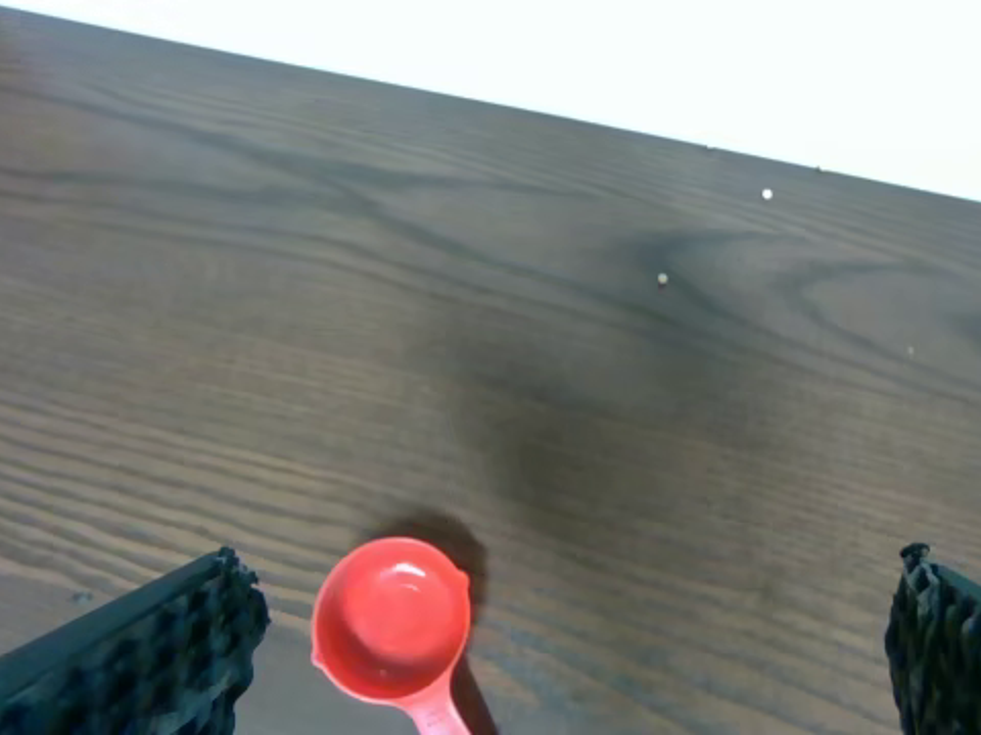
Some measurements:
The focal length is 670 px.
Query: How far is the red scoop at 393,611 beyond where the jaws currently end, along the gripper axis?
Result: 144 mm
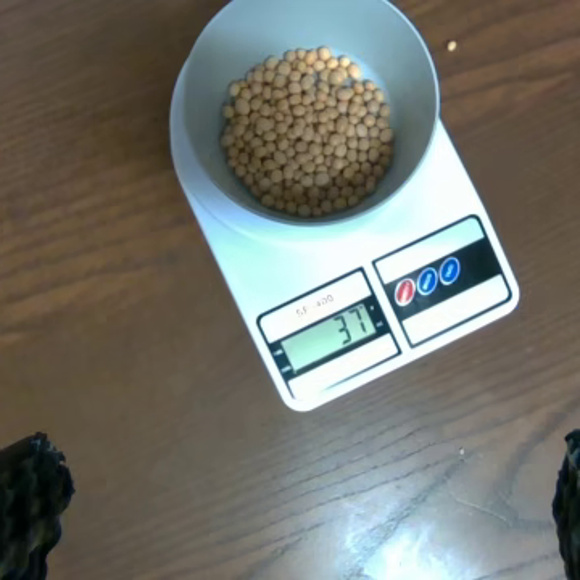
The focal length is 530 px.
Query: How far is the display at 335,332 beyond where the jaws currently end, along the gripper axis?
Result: 187 mm
